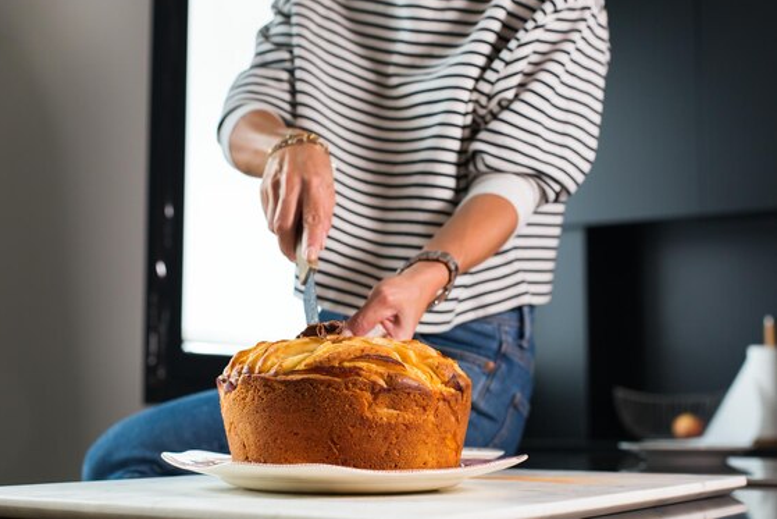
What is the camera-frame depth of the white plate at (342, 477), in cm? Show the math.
Opposite edges: (167, 463), (524, 461)
True span parallel to the image plane ≈ 21.1 cm
Apparent span = √((524 − 167)² + (463 − 461)²) = 357 px
Focal length ≈ 1200 px
Distance = focal length × true span ÷ apparent span = 1200 × 21.1 ÷ 357 = 70.9 cm
